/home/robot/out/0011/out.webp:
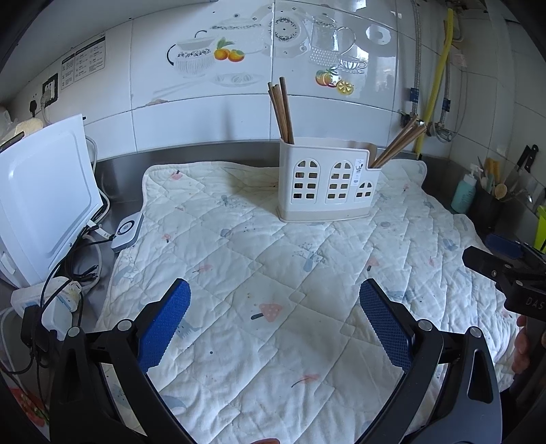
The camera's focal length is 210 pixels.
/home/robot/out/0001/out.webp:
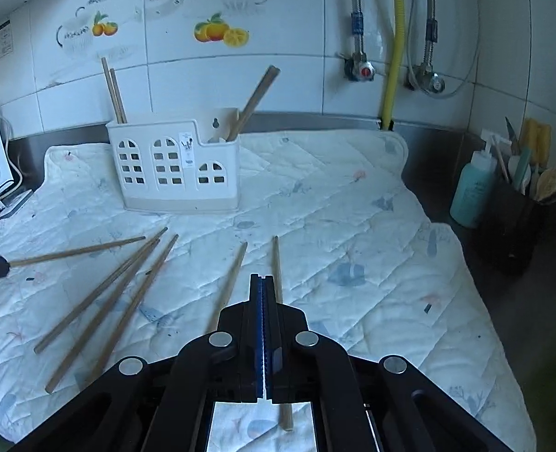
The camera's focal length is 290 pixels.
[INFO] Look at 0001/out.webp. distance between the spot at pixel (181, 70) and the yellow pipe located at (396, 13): 401 mm.
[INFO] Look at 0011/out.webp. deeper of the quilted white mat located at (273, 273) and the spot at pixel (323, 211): The spot at pixel (323, 211).
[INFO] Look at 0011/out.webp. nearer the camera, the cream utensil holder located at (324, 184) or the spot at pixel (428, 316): The spot at pixel (428, 316).
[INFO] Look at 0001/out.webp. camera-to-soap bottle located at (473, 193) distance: 376 mm.
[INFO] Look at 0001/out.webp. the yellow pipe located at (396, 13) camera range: 346 mm.
